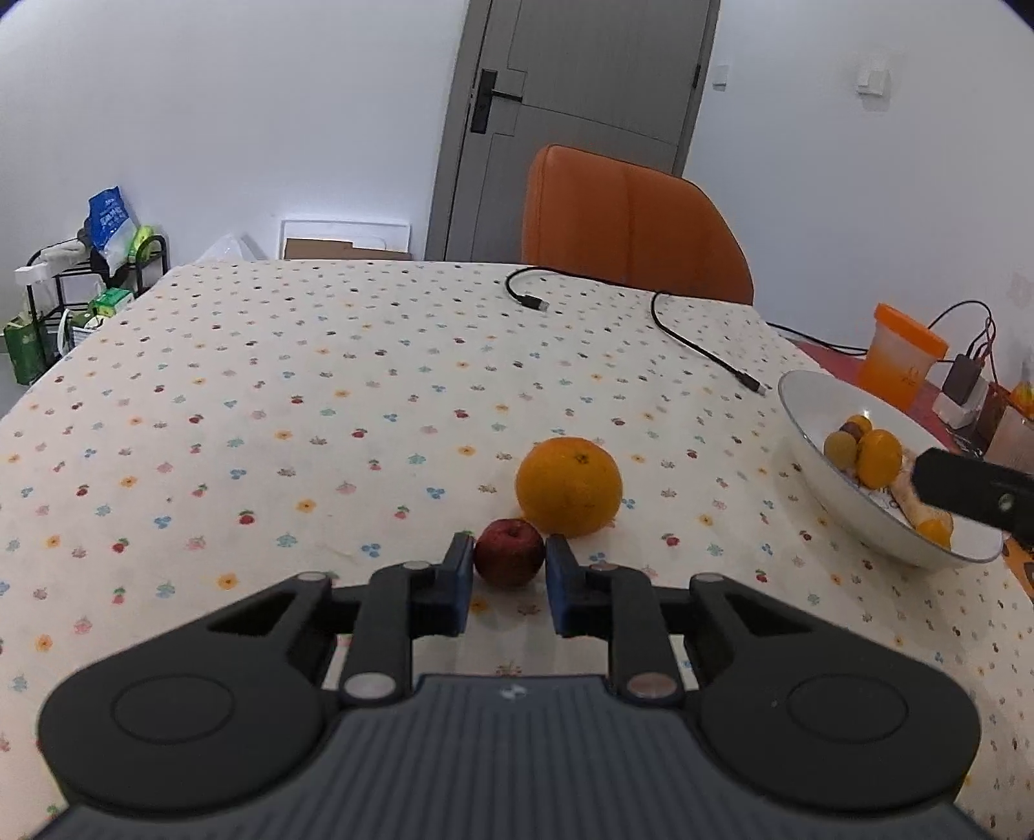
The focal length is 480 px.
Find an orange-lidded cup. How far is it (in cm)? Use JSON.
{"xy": [903, 351], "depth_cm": 39.3}
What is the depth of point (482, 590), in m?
0.17
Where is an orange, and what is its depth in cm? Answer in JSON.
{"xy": [569, 483], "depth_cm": 18.5}
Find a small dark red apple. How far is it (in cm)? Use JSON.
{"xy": [511, 549], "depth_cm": 14.9}
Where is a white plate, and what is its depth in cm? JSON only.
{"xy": [816, 400], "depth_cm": 31.8}
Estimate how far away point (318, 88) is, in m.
1.21
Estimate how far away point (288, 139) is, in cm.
128.4
